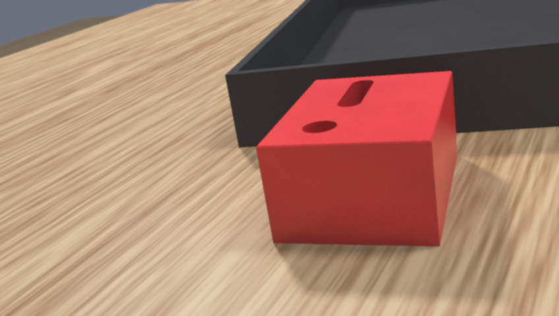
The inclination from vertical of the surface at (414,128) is 90 deg.
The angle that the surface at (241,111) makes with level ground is 90 deg.
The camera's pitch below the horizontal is 21 deg.
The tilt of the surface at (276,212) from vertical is 0 deg.
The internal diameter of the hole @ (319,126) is 13 mm.
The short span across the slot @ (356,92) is 10 mm.
